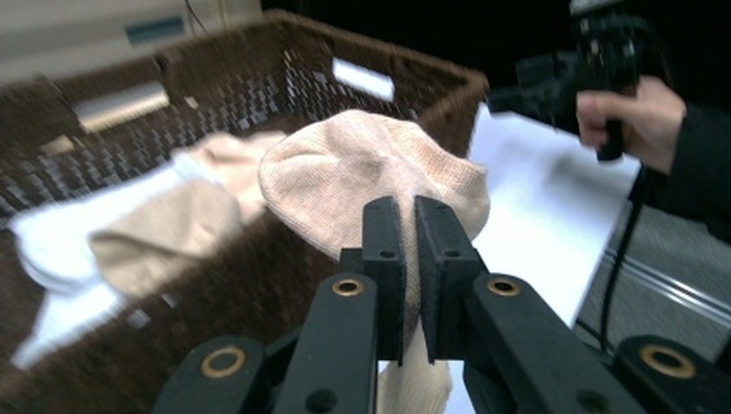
Input: Measure how far the surface at <478, 137> and the surface at <95, 107> are from each other. No need to be exact.
Output: 416 millimeters
Input: Tell me how far it is between the surface at <26, 330> and the surface at <600, 59>. No need to be exact.
Output: 488 millimeters
Input: Find the depth of the surface at <583, 40>. No need to be exact.
Output: 330 millimeters
